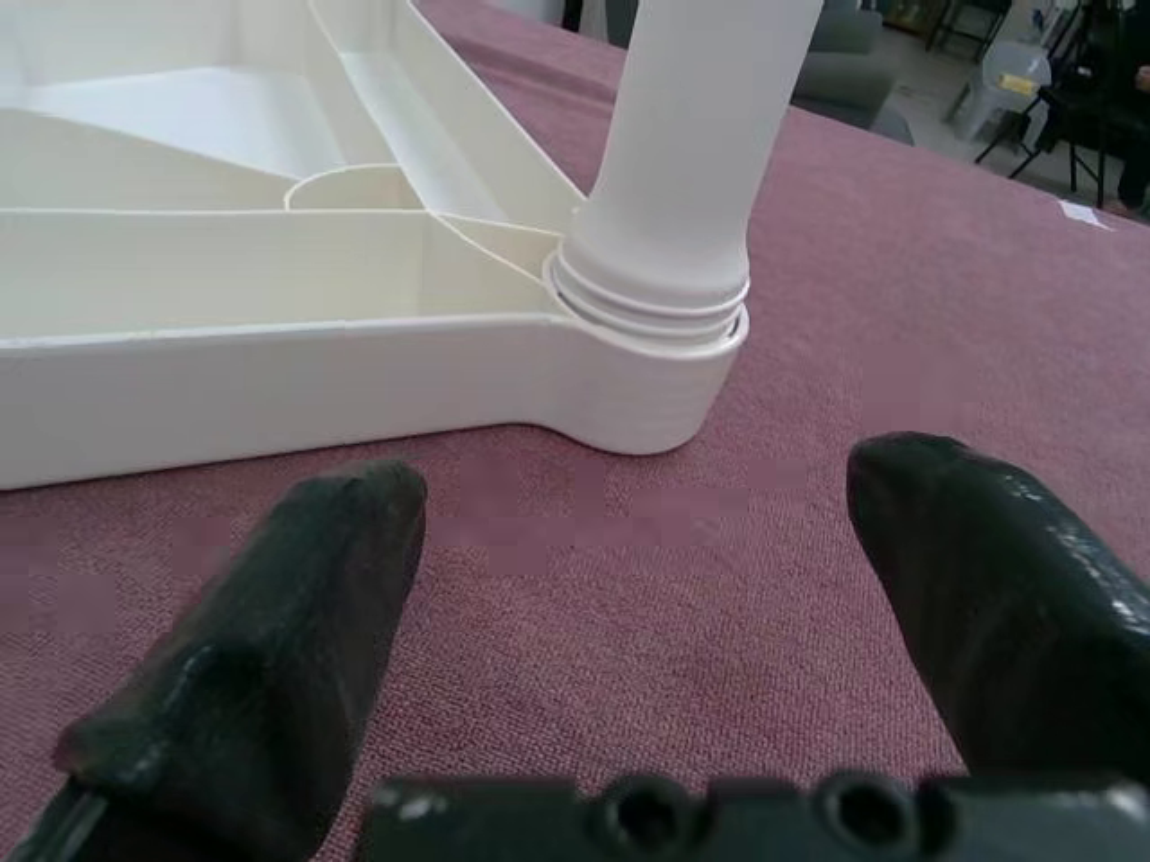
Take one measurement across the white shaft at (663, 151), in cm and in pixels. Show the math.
Actual size ≈ 3.6 cm
Edges: (609, 137), (760, 176)
Size in pixels = √((760 - 609)² + (176 - 137)²) = 156 px
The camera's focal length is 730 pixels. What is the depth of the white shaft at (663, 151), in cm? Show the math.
Depth = focal length × actual size / size in pixels = 730 × 3.6 / 156 = 16.8 cm
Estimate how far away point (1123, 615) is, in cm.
6.0
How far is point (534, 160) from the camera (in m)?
0.254
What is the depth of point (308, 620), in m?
0.063
